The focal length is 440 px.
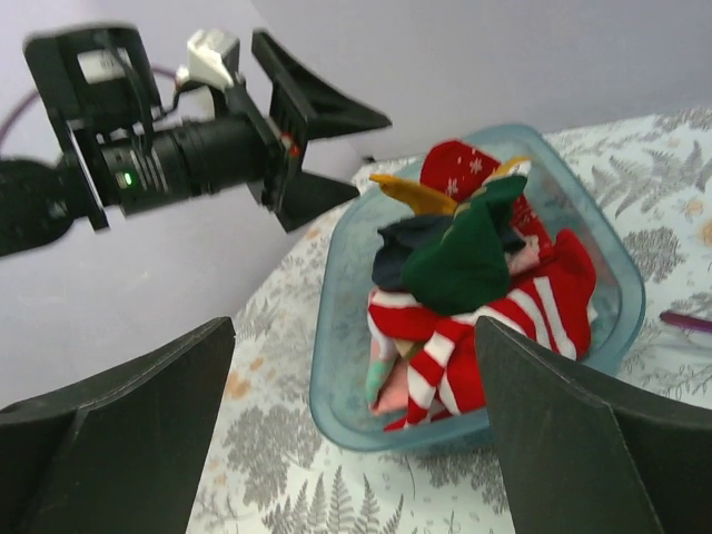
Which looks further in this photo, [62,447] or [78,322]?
[78,322]

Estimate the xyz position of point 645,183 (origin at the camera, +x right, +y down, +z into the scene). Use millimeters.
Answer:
(276, -85, 412)

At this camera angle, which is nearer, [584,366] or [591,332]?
[584,366]

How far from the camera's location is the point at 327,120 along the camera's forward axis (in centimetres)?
30.4

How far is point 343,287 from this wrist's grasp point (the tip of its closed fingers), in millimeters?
312

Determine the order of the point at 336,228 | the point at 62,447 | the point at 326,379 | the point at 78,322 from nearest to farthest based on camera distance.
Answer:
the point at 62,447 < the point at 326,379 < the point at 336,228 < the point at 78,322

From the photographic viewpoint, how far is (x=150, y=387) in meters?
0.090

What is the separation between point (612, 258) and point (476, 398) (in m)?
0.128

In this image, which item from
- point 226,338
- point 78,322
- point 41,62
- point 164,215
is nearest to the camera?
point 226,338

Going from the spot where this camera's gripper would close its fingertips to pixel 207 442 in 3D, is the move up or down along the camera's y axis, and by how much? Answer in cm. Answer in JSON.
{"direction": "down", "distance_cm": 2.9}

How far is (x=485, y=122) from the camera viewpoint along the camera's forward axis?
2.128 feet

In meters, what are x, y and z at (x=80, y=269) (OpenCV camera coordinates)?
(-0.389, -0.003, 0.610)

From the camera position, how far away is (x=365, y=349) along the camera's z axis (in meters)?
0.437

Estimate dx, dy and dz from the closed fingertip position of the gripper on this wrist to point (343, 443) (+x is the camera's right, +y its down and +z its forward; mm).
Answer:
(-8, 98, 148)

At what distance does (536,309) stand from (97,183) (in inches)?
12.04

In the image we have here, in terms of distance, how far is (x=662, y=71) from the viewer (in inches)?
18.16

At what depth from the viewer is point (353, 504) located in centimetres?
35.2

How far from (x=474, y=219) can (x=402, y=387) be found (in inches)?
5.97

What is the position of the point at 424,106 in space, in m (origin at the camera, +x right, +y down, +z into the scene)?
(0.109, -0.265, 0.696)

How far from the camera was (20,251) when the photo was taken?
26.6 centimetres

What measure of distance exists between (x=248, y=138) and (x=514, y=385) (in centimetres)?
28.2

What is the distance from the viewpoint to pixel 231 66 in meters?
0.344

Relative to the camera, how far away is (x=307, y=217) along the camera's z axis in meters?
0.403

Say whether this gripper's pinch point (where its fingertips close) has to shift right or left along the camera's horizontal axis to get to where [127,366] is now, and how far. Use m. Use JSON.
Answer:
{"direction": "left", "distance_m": 0.050}

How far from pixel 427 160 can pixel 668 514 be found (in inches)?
18.09

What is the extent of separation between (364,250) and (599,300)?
26.9 cm
